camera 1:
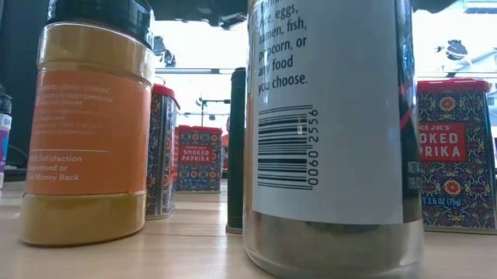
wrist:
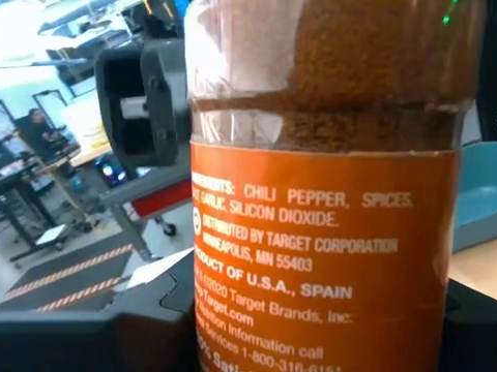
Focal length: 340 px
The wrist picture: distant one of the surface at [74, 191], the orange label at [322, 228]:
the surface at [74, 191]
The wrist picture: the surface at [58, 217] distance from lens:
4.33 metres
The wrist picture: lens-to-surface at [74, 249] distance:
3.64 metres
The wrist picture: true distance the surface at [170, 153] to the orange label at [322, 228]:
0.14 metres
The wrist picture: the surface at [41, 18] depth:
4.15 metres
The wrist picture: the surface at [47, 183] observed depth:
4.22 metres
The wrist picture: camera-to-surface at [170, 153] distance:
0.17 metres
